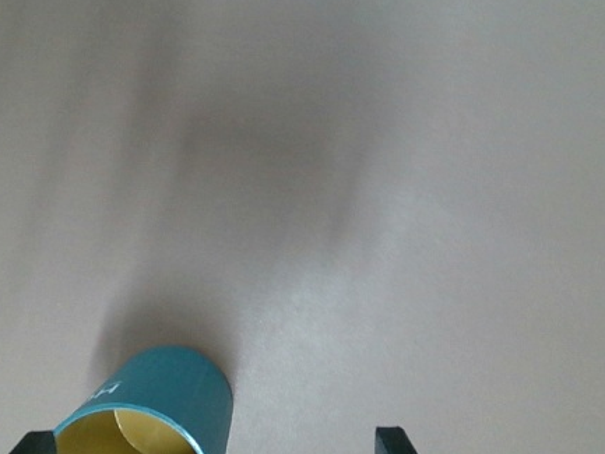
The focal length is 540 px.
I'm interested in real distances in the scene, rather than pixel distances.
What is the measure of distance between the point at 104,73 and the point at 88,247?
9.8 cm

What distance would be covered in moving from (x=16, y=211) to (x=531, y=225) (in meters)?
0.287

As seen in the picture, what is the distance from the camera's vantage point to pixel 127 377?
0.252 metres

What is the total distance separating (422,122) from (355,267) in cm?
8.6

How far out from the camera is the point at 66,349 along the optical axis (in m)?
0.302

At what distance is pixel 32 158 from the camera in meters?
0.293

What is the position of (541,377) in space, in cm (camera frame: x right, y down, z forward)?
(13.2, 8.4, 31.0)

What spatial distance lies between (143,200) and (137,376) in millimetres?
98

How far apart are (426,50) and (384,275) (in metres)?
0.122

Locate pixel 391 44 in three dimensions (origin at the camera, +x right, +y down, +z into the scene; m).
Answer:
(0.047, -0.097, 0.294)

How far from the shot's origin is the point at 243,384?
12.07 inches

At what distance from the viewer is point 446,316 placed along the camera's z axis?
1.005 feet

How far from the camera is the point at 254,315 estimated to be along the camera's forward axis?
304 millimetres

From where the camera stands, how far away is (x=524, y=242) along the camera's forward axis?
30.4cm

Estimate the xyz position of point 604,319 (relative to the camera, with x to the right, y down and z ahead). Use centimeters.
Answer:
(16.4, 5.1, 30.8)

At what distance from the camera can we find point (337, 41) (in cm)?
29.3

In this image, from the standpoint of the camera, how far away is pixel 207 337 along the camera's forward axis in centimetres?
30.4

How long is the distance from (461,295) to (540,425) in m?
0.087
